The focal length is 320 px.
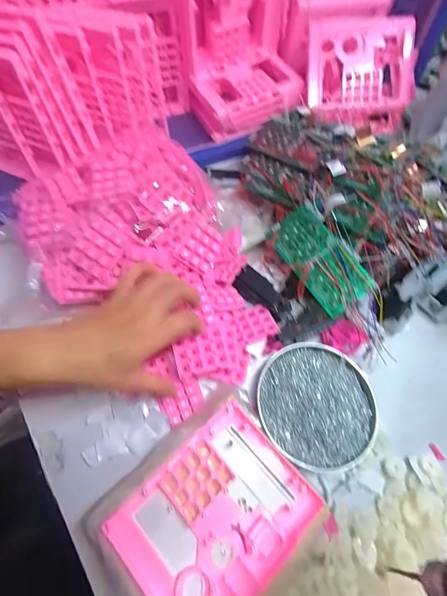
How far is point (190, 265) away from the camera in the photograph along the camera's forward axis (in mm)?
389

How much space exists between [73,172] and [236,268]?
0.229 m

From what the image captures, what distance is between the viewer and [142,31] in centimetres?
39.3

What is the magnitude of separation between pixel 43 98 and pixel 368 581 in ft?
2.038

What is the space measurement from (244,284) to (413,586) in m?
0.348

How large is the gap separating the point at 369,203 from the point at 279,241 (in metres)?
0.120

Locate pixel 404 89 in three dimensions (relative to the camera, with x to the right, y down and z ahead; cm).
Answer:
(29.7, -34.2, 52.3)

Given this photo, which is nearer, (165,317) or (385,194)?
(165,317)

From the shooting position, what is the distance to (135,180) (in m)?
0.365

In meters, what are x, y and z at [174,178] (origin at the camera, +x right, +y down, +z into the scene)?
(-0.058, -0.140, 0.375)

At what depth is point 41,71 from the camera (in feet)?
1.185

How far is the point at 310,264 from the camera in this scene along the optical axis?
0.414 m

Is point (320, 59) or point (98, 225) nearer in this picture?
point (98, 225)

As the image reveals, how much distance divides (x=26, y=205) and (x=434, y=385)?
561mm

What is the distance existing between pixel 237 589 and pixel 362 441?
186 millimetres

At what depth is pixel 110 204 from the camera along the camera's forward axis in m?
0.367

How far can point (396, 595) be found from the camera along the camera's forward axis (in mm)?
289

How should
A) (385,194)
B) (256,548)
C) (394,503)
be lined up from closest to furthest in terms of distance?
(256,548), (394,503), (385,194)

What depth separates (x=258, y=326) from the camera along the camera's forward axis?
15.51 inches

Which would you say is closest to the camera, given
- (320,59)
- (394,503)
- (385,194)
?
(394,503)

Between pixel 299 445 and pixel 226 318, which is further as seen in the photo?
pixel 226 318

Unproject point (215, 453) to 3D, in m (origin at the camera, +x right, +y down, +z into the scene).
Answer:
(-0.008, 0.158, 0.324)

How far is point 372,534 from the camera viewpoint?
0.318m
